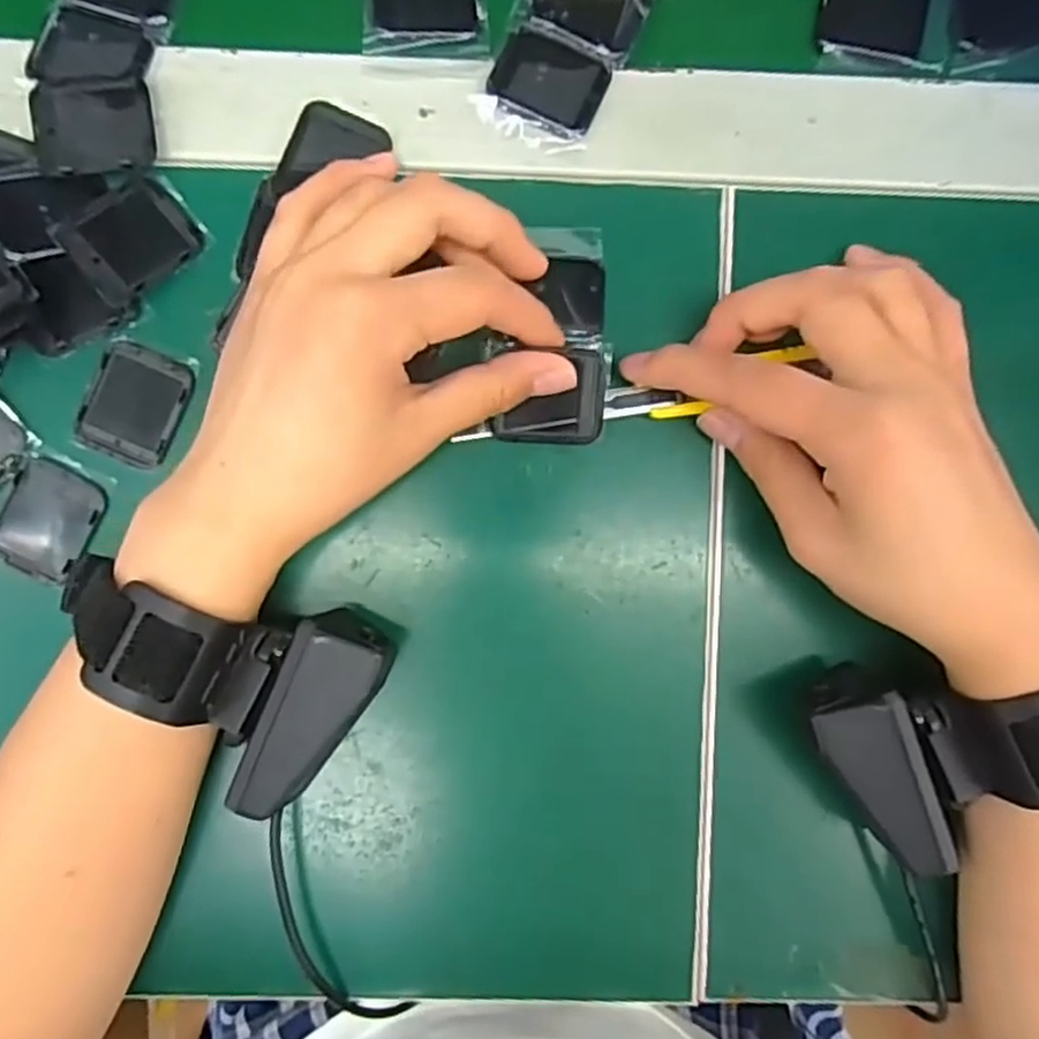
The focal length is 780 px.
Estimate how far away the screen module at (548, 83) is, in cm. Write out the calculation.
Opposite edges: (496, 59), (599, 107)
Physical size: about 4.0 cm
Size in pixels = sqrt((599 - 496)^2 + (107 - 59)^2) = 114 px
Depth = focal length * physical size / size in pixels = 780 * 4.0 / 114 = 27.4 cm
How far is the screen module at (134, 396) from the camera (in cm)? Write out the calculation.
Opposite edges: (159, 352), (113, 456)
Physical size: about 4.0 cm
Size in pixels = sqrt((159 - 113)^2 + (456 - 352)^2) = 114 px
Depth = focal length * physical size / size in pixels = 780 * 4.0 / 114 = 27.4 cm
